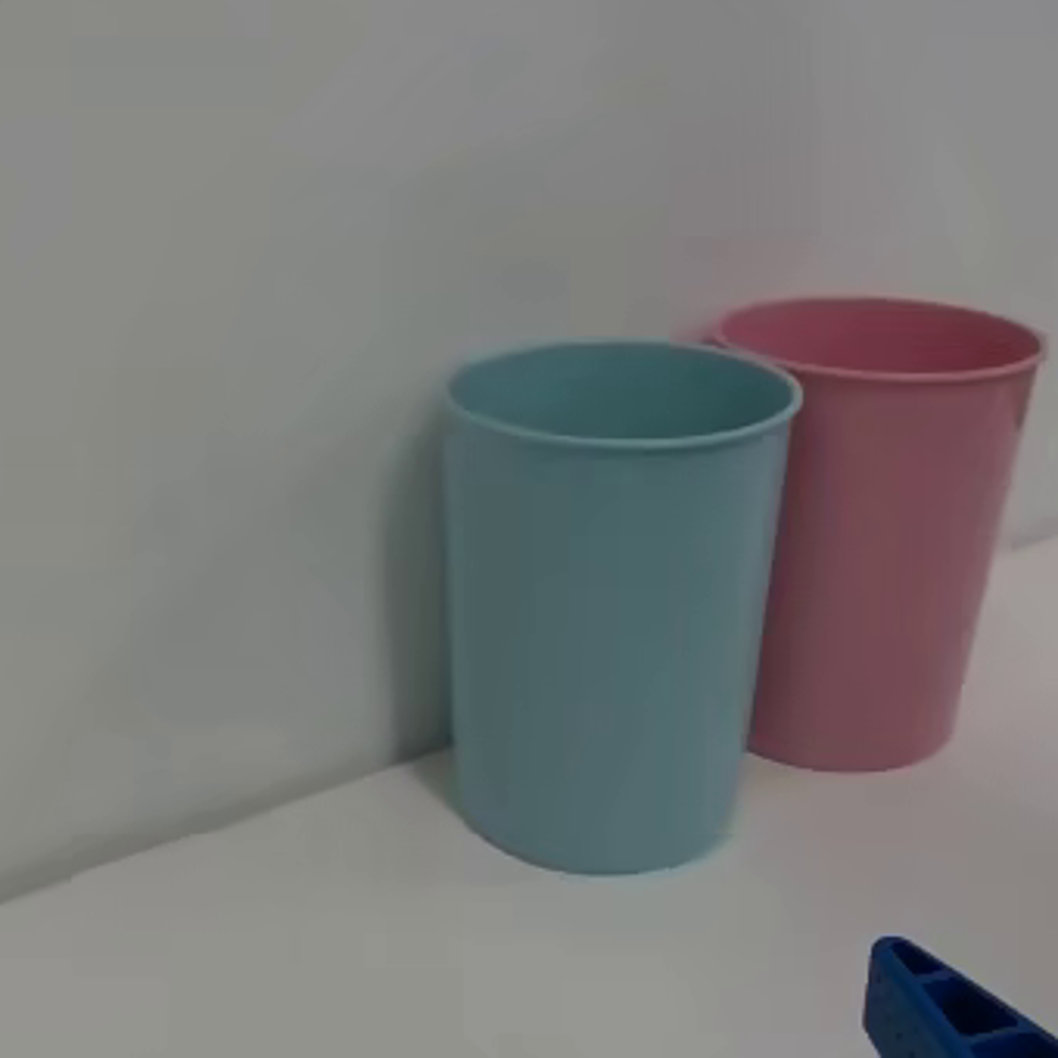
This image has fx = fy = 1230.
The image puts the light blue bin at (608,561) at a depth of 52.5 cm.
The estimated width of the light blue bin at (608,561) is 14.5 cm.
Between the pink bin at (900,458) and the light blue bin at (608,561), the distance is 17.0 cm.
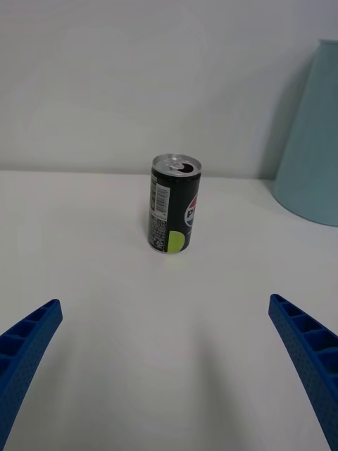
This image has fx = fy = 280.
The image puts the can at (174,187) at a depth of 27.4 cm.
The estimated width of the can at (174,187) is 5.0 cm.
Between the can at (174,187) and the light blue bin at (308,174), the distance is 23.6 cm.
